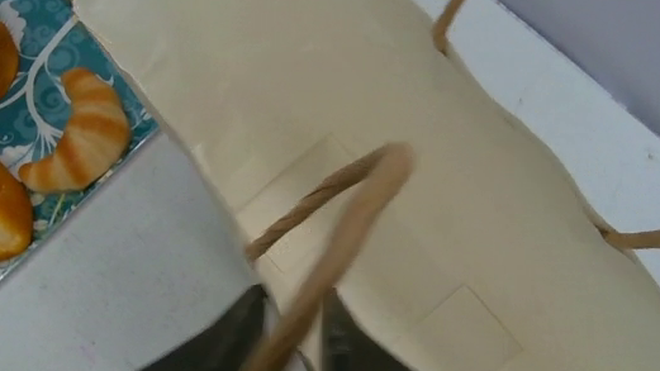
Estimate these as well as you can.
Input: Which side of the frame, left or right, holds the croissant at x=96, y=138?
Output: left
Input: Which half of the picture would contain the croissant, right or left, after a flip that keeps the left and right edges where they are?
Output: left
